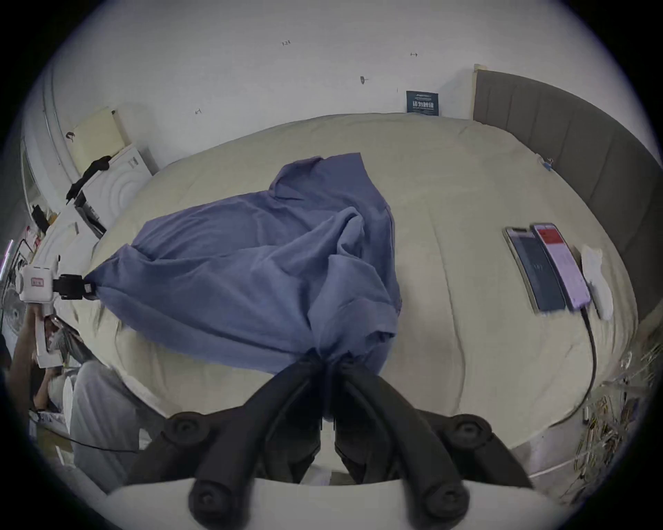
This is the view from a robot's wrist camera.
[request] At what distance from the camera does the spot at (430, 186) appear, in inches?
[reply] Estimated at 11.5in.
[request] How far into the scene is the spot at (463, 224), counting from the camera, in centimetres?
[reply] About 23.6cm from the camera.
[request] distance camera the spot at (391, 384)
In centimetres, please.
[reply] About 14.9cm from the camera.
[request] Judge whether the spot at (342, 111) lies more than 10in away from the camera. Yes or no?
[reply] yes
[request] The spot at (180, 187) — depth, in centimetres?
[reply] Around 52.3cm.
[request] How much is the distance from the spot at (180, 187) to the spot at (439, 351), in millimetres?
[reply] Roughly 817mm in a straight line.
